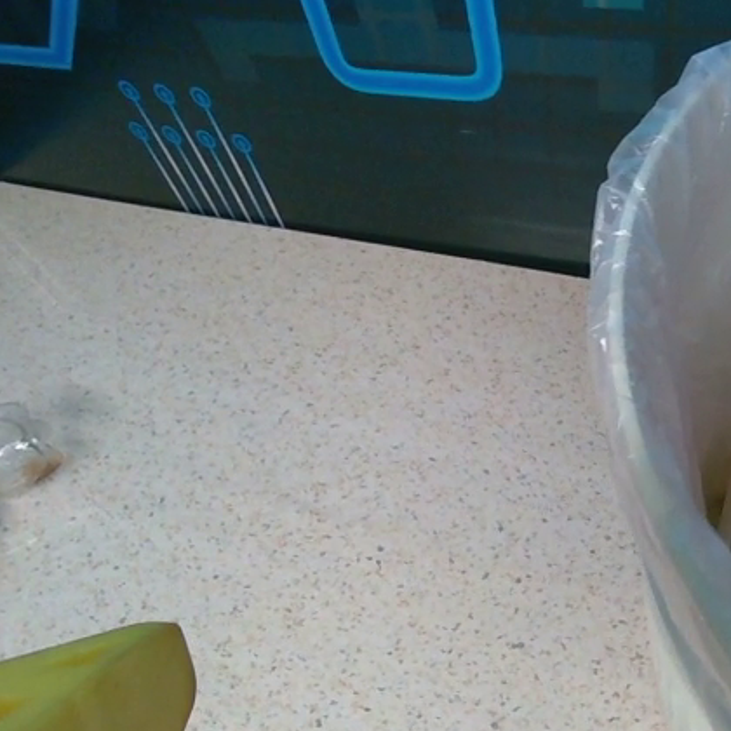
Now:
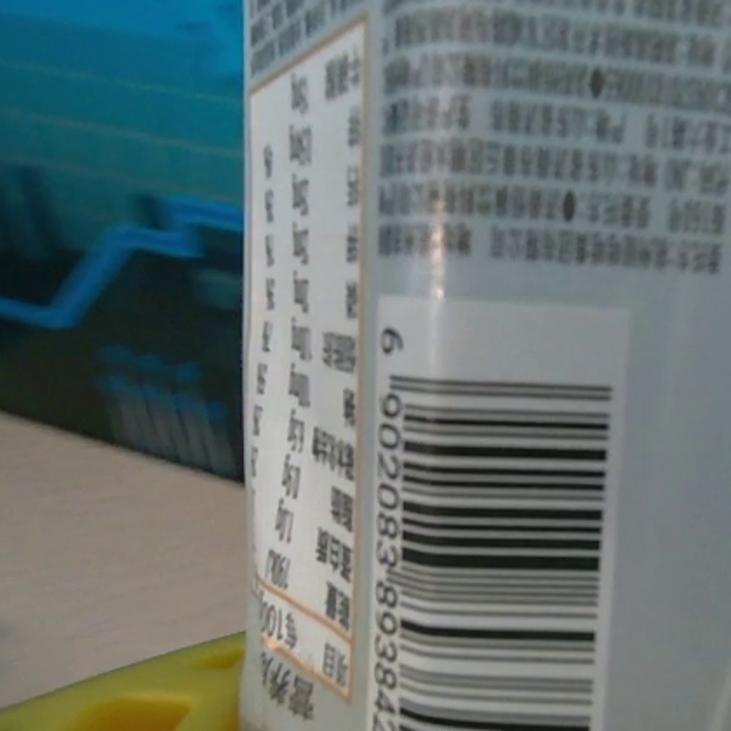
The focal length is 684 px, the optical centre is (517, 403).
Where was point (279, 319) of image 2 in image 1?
moved
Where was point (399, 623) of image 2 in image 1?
out of view
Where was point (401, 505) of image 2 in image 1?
out of view
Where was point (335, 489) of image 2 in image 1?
moved
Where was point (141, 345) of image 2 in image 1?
[147, 71]
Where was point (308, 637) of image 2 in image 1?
moved
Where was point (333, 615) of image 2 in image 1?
moved
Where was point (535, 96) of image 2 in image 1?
out of view
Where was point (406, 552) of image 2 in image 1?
moved
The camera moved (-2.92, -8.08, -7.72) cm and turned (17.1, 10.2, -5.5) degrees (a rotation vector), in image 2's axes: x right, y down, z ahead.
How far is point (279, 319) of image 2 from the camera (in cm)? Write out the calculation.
Same point in image 1: it moved, so can't triangulate
Depth by eye ≈ 6.4 cm
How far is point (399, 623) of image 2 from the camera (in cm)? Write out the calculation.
Same point in image 1: out of view, so can't triangulate
Depth by eye ≈ 5.4 cm
